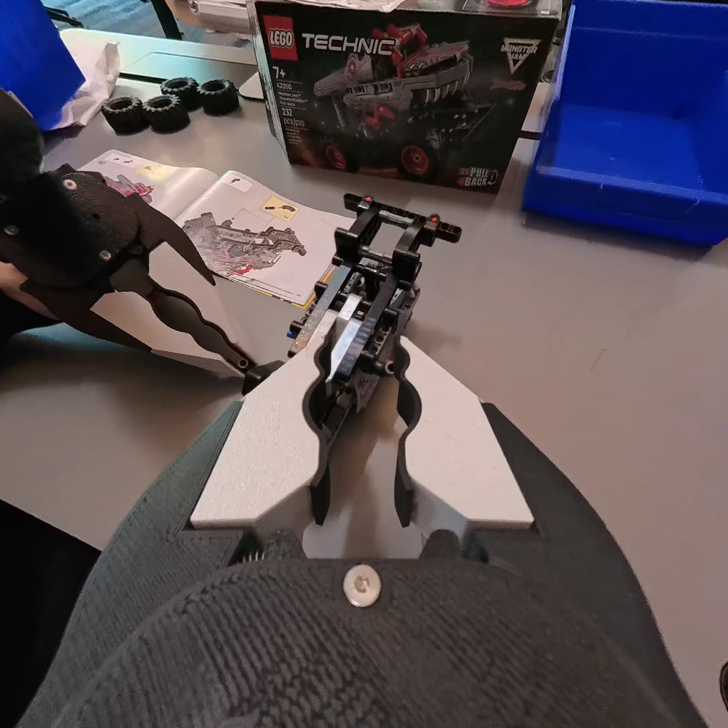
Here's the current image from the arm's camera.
Operator: Which is nearer to us in this shot, the blue bin located at <637, 126> or the open instruction booklet located at <248, 236>? Answer in a sentence.
Robot: That would be the open instruction booklet.
Operator: Estimate, in the real 3D scene, the distance from the blue bin located at <637, 126> to the truck located at <376, 267>. No need to be exact. Answer in a sentence.
Robot: My estimate is 49 cm.
Operator: Tell me whether point <711, 159> is closer to the camera than the truck located at <376, 267>. Return a boolean.
Robot: False
